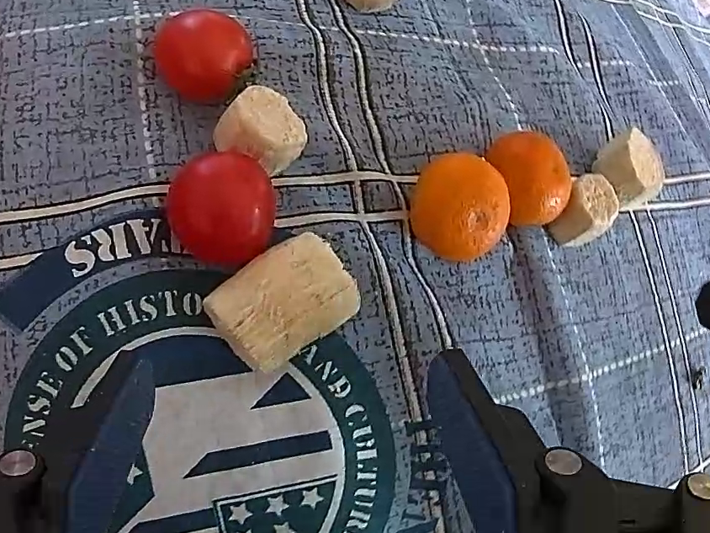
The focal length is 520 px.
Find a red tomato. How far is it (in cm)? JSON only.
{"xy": [219, 200], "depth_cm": 14.1}
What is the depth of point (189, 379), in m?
0.146
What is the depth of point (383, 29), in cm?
21.3
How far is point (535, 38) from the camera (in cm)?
23.0
